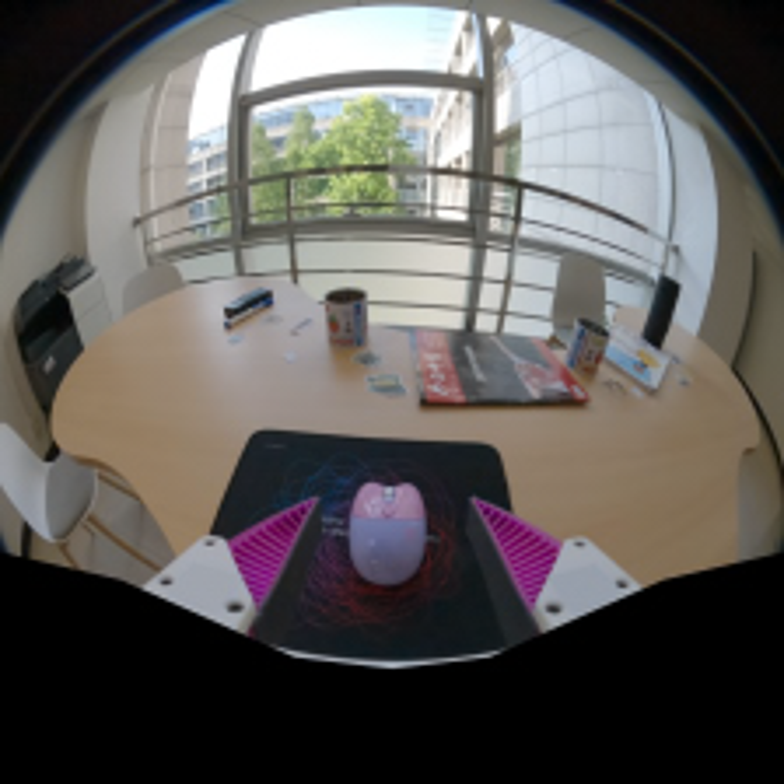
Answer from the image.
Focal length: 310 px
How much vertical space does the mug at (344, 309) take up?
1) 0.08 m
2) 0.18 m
1) 0.08 m
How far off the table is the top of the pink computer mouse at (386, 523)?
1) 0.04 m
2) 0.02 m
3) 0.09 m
1) 0.04 m
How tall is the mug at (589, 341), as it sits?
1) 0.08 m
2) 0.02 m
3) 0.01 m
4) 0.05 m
1) 0.08 m
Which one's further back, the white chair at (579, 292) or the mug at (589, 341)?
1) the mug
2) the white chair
2) the white chair
